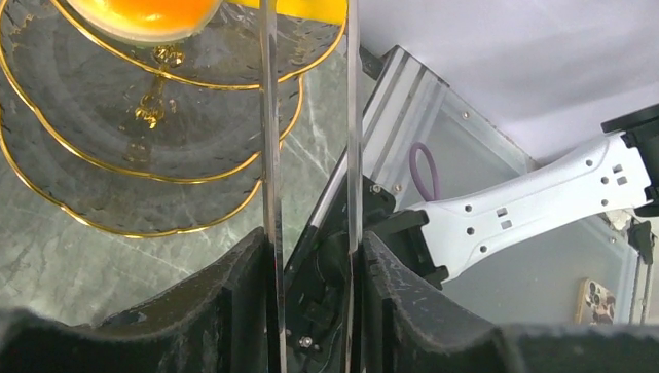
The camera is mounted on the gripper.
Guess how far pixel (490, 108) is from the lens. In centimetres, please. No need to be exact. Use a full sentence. Along the camera's viewing axis, pixel (490, 108) is 60 cm out.
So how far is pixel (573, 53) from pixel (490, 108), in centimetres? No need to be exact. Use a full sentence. As the crow flies, pixel (573, 53) to pixel (490, 108) is 13 cm.
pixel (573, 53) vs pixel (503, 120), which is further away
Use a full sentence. Of pixel (573, 53) and pixel (503, 120), the one farther from the camera is pixel (503, 120).
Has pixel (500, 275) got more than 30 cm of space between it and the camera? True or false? true
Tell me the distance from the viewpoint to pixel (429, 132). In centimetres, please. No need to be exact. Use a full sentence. Pixel (429, 132) is at a depth of 57 cm.
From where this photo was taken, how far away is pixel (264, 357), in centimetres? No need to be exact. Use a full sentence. Pixel (264, 357) lies at roughly 13 cm from the camera.
